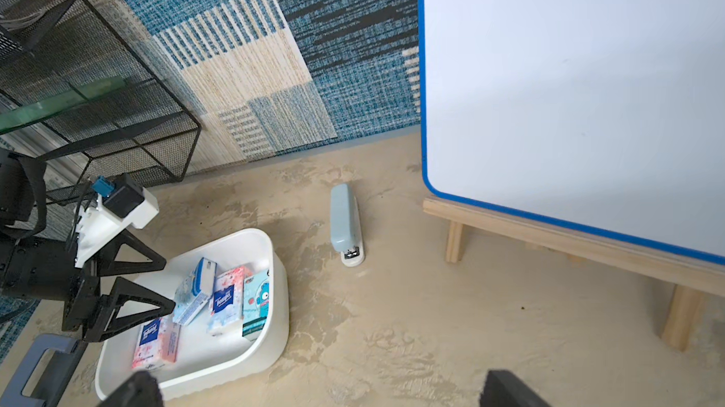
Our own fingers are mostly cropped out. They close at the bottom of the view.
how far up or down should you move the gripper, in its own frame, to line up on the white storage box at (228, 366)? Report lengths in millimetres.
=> down 222 millimetres
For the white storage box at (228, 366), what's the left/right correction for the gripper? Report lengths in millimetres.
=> left 97 millimetres
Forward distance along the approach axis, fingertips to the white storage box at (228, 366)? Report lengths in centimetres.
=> 18.5 centimetres
